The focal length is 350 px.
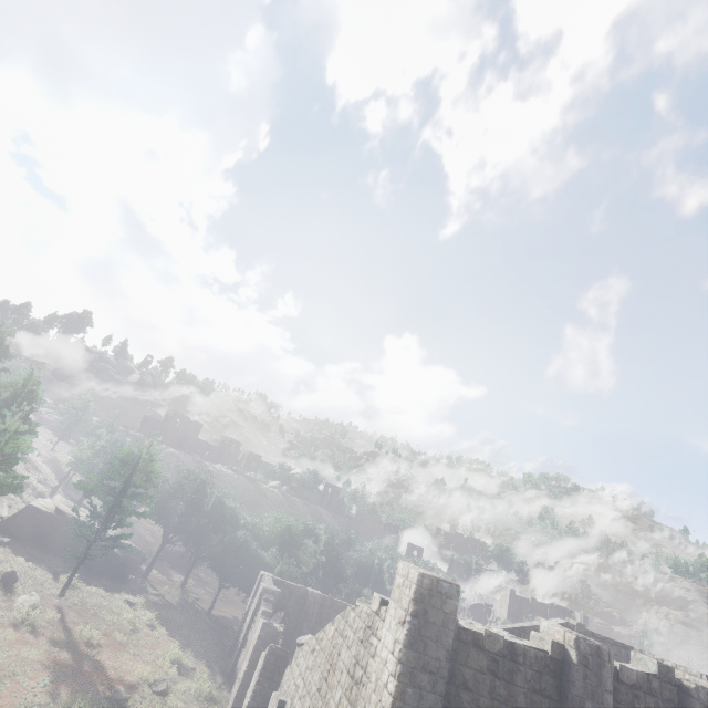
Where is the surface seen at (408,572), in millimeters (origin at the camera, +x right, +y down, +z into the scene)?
(1501, 5989, 9703)

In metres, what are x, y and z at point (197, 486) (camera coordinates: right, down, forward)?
(-18.86, 15.93, 42.66)

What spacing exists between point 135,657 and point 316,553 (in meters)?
25.9

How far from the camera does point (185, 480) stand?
139 ft

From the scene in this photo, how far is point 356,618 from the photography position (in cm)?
1220

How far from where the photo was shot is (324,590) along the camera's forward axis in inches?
2026

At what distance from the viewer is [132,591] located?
33.0 m

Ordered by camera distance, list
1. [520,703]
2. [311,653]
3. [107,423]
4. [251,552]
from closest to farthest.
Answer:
1. [520,703]
2. [311,653]
3. [251,552]
4. [107,423]

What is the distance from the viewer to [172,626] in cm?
3044

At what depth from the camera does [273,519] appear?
45.4 metres

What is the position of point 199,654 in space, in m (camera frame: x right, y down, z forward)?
(-12.11, 23.57, 27.78)

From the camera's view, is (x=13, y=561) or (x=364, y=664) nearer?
(x=364, y=664)

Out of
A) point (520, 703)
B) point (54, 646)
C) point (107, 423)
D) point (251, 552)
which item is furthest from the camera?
point (107, 423)

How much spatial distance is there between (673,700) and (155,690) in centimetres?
2598

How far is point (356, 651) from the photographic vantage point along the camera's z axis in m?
11.3

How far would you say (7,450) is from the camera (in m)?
19.6

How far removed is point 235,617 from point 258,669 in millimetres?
26813

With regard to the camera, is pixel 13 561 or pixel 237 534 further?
pixel 237 534

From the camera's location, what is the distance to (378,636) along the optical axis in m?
10.4

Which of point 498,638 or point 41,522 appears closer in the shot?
point 498,638

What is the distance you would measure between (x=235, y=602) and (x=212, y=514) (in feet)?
50.4

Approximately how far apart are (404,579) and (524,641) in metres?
4.24

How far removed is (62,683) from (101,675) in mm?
2430
